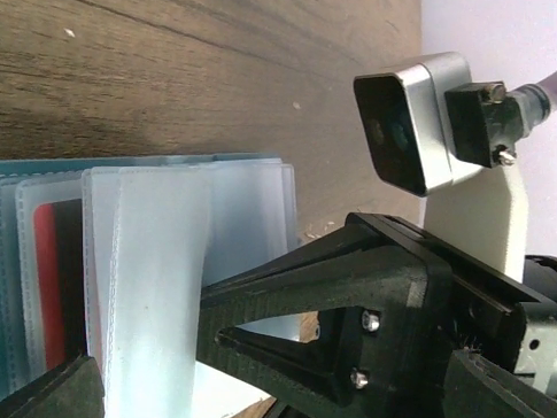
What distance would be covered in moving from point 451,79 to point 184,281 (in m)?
0.100

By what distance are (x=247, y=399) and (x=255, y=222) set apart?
0.235ft

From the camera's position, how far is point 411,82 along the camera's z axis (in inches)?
5.30

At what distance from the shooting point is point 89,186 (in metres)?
0.093

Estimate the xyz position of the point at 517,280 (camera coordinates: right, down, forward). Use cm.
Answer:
(7.6, 2.3, 14.2)

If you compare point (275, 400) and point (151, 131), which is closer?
point (151, 131)

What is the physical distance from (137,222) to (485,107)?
0.318 ft

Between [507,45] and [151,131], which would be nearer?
[151,131]

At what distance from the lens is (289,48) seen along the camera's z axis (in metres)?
0.246

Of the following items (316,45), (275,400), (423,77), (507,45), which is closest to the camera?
(423,77)

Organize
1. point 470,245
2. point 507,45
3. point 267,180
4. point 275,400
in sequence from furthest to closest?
point 507,45 → point 275,400 → point 267,180 → point 470,245

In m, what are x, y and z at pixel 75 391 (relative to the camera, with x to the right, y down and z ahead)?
(-0.038, 0.034, 0.082)

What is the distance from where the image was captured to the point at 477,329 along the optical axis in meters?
0.133

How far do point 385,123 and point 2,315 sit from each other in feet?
0.406

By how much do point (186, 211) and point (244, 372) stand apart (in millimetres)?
56

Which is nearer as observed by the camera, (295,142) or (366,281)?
(366,281)

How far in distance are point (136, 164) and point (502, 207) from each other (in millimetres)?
116

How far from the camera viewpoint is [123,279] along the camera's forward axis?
0.104 metres

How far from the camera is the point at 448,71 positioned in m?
0.136

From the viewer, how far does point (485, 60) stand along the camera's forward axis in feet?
2.202

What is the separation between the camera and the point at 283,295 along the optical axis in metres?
0.138

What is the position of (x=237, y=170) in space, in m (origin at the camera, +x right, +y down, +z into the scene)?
(-0.015, -0.014, 0.164)

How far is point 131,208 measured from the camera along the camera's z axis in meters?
0.105
